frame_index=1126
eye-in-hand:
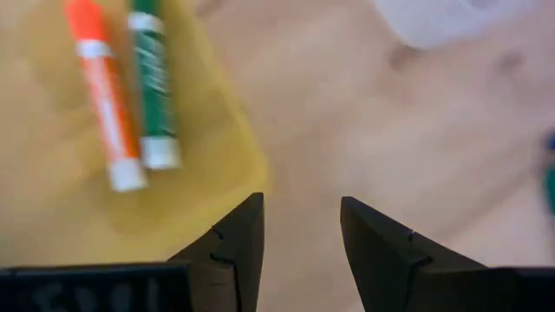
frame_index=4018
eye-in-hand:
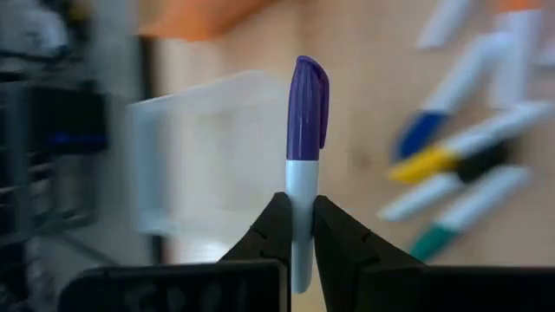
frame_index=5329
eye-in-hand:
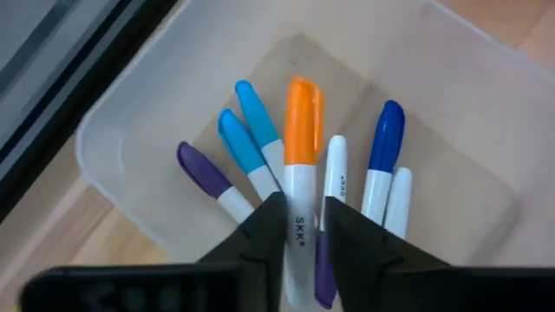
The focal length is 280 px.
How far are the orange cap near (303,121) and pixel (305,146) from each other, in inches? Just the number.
0.4

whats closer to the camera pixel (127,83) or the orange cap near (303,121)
orange cap near (303,121)

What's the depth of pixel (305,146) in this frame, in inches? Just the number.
4.3

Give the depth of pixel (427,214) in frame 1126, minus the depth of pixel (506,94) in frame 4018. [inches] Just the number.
1.0

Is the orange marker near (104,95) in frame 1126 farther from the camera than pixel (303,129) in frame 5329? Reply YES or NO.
YES

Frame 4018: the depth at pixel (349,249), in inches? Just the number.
2.6

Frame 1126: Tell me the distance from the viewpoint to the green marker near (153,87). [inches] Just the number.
6.3

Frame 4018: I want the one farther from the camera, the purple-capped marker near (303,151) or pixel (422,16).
pixel (422,16)

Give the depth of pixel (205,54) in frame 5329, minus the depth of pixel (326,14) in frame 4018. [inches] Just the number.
-2.0

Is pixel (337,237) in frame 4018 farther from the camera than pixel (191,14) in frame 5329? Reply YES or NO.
NO

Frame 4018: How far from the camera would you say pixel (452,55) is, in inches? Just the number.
6.8

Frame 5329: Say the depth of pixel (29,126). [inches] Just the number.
6.5

